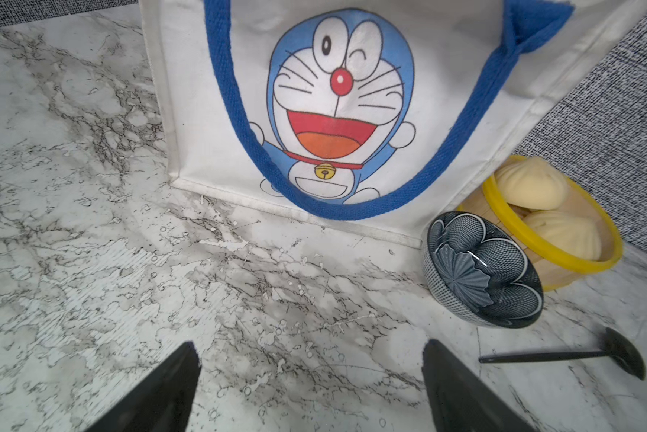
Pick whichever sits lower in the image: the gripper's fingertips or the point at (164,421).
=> The point at (164,421)
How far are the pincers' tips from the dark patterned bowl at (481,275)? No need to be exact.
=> 27 cm
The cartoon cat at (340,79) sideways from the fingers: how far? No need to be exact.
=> 2 cm to the right
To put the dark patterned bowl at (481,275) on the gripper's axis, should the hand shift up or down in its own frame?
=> Down
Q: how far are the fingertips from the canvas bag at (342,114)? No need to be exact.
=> 16 cm
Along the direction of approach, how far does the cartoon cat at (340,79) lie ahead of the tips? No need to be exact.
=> 14 cm
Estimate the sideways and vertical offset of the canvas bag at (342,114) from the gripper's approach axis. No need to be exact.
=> 2 cm to the right, 7 cm up
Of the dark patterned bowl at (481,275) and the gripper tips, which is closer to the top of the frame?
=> The dark patterned bowl at (481,275)
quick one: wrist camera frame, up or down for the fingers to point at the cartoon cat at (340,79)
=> Up
